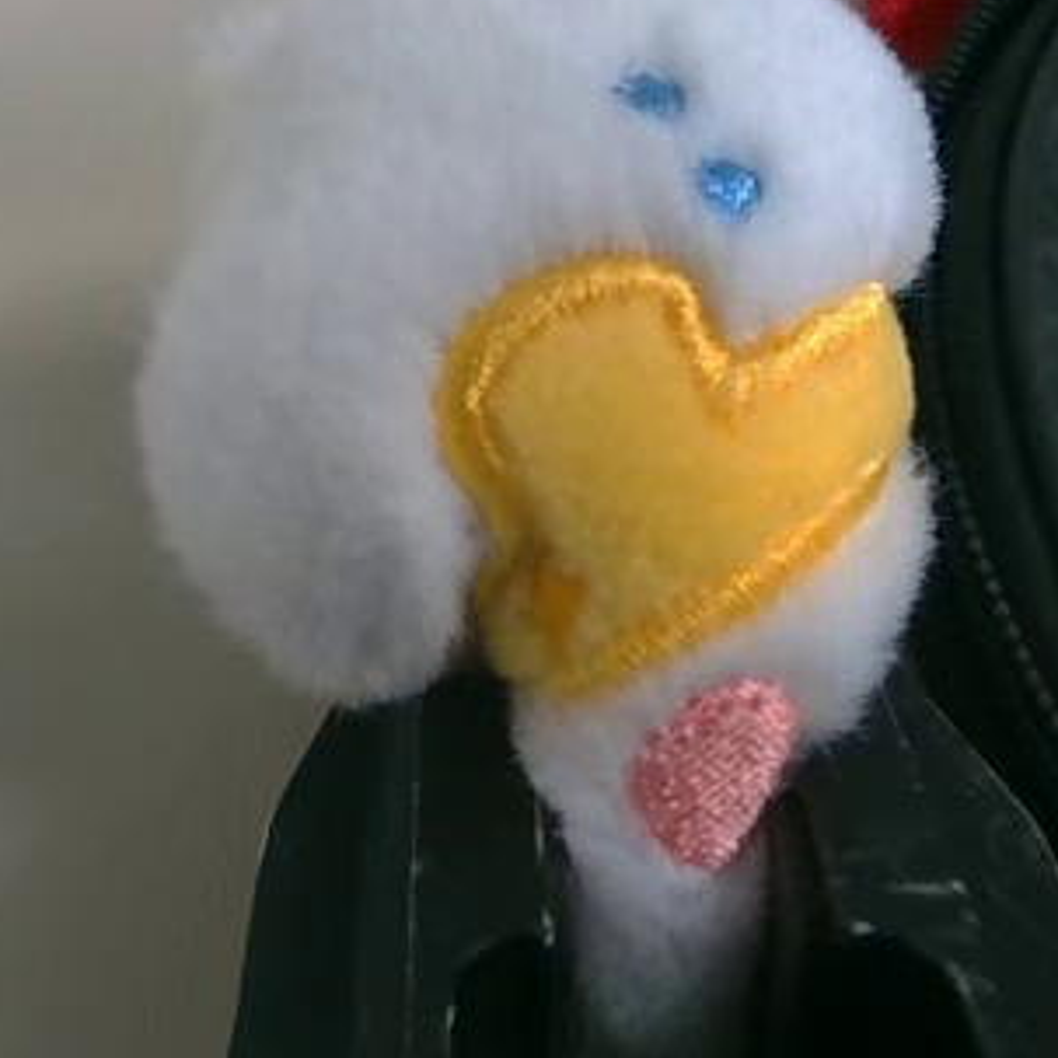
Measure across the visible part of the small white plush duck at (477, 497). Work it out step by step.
Real size ≈ 4.1 cm
Opposite edges: (140, 425), (915, 592)
Apparent size = √((915 − 140)² + (592 − 425)²) = 793 px
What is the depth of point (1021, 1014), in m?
0.057
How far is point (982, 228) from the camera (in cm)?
10.9
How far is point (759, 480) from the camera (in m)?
0.064
